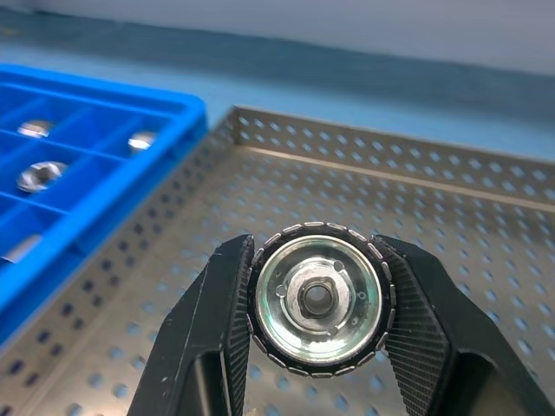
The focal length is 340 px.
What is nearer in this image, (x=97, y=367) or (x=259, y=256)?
(x=259, y=256)

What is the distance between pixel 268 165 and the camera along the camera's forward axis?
0.335 metres

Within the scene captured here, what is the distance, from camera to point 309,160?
1.115ft

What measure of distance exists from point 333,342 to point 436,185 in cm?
27.6

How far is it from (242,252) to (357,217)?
0.220 meters

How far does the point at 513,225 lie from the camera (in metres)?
0.282

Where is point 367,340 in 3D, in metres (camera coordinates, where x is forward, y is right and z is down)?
(0.080, 0.022, 0.031)

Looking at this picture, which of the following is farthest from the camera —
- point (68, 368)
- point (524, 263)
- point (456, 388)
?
point (524, 263)

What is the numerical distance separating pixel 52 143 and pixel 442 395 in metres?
0.333

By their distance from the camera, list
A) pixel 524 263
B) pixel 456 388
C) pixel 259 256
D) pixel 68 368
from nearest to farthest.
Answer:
1. pixel 456 388
2. pixel 259 256
3. pixel 68 368
4. pixel 524 263

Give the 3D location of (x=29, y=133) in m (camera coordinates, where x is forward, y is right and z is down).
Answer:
(0.316, -0.228, -0.069)

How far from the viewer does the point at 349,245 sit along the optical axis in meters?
0.085

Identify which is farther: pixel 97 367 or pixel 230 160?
pixel 230 160

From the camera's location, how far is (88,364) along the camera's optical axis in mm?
200

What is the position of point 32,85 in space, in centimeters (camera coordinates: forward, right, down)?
(34.8, -24.8, -12.6)

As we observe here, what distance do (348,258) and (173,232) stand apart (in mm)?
210

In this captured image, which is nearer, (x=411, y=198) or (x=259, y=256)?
(x=259, y=256)

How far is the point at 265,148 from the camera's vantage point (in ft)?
1.143

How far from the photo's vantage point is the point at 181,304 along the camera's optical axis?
6.7 cm

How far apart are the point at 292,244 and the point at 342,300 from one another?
0.061ft

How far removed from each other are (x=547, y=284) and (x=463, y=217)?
0.245 ft

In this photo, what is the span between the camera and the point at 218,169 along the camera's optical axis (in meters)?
0.327

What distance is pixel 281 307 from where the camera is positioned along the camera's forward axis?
0.282ft
